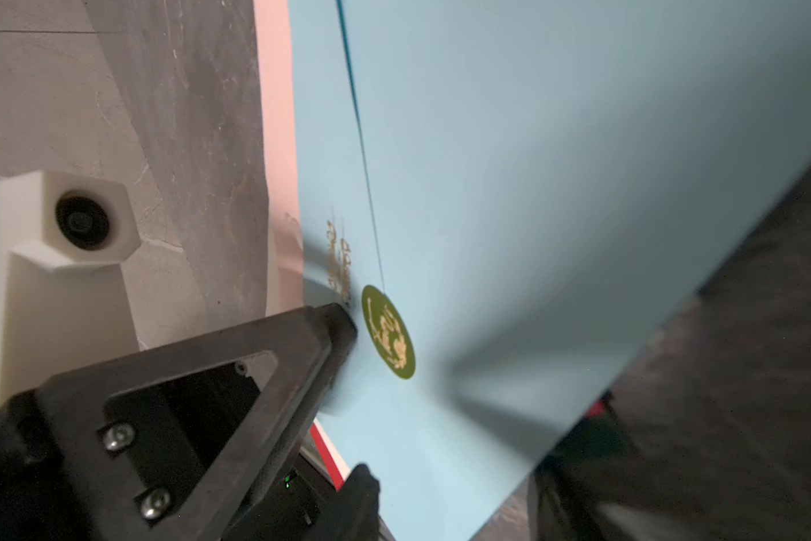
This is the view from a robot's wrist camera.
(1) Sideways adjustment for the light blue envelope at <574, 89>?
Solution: 0.6 inches to the right or so.
